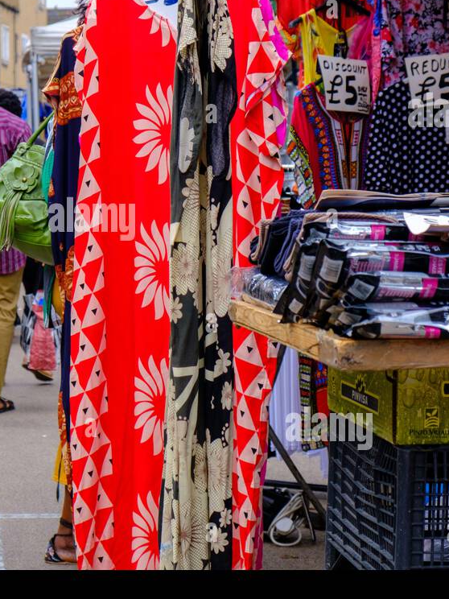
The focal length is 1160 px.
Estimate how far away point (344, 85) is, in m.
4.512
